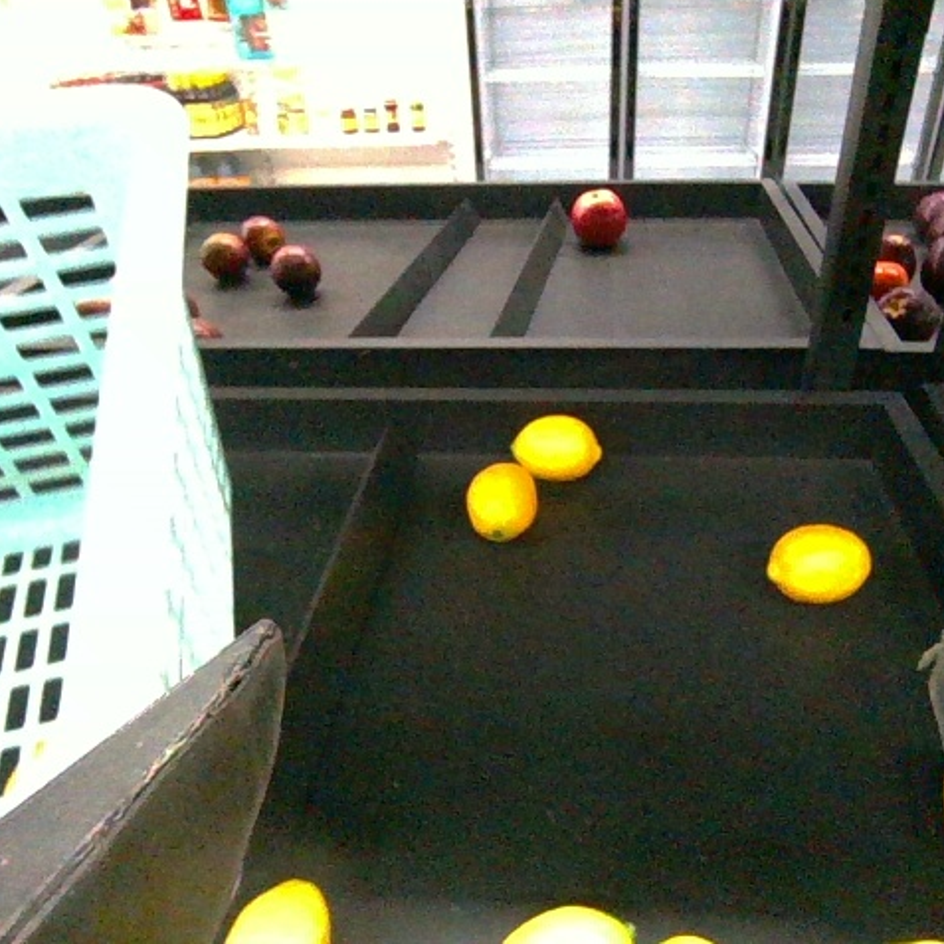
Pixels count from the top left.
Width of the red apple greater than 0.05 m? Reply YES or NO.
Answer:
YES
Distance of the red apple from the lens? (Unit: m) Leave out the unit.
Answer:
1.37
